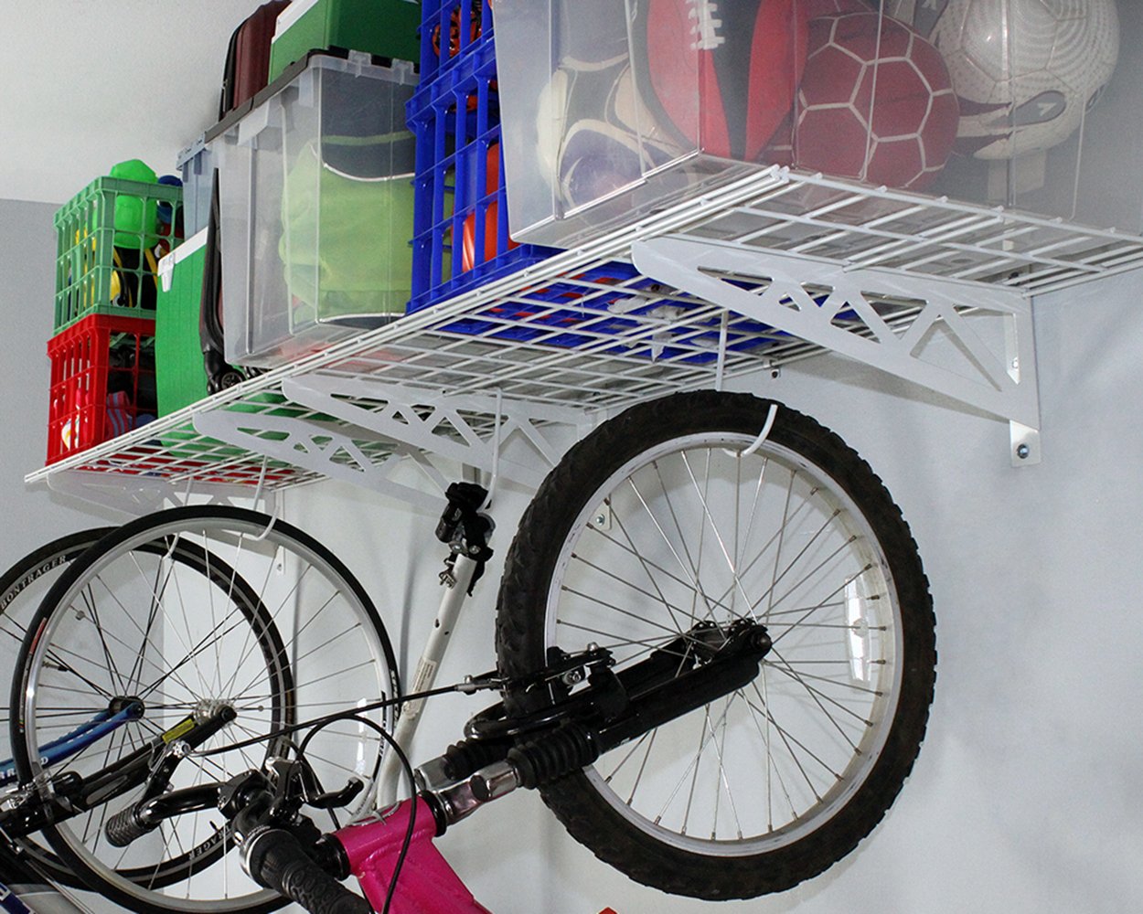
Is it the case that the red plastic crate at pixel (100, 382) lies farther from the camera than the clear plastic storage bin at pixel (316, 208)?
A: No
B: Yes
B
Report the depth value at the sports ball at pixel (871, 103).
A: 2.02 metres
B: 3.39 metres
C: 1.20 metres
A
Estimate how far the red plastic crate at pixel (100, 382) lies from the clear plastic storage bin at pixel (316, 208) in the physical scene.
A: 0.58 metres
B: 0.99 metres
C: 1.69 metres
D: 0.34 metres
B
